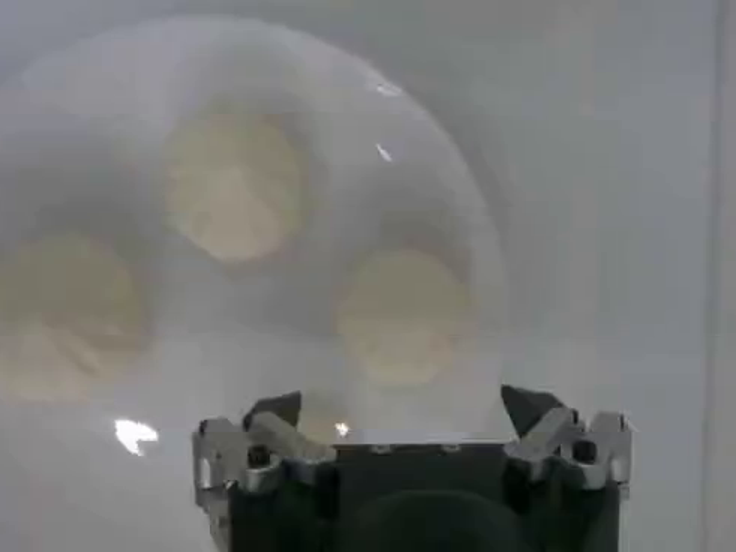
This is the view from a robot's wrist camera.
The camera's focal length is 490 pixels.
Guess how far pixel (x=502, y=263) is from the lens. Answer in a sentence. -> The camera is 12 in from pixel (x=502, y=263).
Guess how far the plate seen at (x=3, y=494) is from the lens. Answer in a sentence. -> The camera is 10 in from the plate seen at (x=3, y=494).
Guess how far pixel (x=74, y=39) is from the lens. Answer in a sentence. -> The camera is 10 in from pixel (x=74, y=39).
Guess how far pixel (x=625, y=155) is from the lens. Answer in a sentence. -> The camera is 14 in from pixel (x=625, y=155).
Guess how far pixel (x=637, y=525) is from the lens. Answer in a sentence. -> The camera is 14 in from pixel (x=637, y=525).
